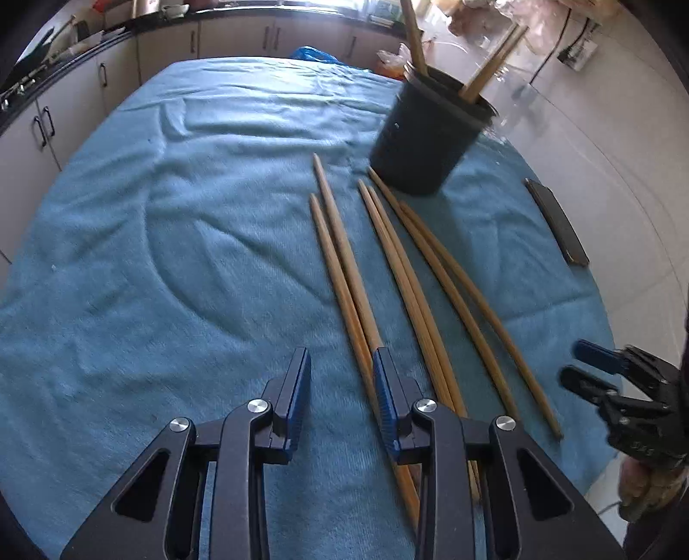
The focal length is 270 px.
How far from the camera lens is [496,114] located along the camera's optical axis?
0.150 m

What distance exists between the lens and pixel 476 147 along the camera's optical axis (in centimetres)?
33.5

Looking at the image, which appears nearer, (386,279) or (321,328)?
(321,328)

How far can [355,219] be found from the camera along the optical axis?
18.5cm

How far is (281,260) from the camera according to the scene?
154 millimetres

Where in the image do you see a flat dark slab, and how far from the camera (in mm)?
(555, 219), 299 mm

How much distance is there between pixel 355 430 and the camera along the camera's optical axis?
4.69 inches

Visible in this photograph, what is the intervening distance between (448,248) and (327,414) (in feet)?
0.505

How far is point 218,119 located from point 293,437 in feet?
0.919

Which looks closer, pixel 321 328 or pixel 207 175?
pixel 321 328

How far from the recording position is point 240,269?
144 mm

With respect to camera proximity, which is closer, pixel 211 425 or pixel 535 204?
pixel 211 425

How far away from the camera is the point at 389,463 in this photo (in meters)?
0.114

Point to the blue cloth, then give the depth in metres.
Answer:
(172, 258), 0.135 metres

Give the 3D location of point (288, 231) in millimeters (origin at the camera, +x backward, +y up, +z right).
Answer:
(-165, 36, -35)

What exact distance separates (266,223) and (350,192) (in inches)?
2.85

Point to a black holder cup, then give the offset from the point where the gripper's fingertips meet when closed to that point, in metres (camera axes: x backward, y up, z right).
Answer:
(426, 138), offset (-0.037, 0.146, 0.063)

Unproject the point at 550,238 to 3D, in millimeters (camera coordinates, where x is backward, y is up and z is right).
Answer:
(-279, 69, 289)

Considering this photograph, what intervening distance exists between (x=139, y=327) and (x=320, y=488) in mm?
124

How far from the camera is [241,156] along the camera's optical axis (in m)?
0.189
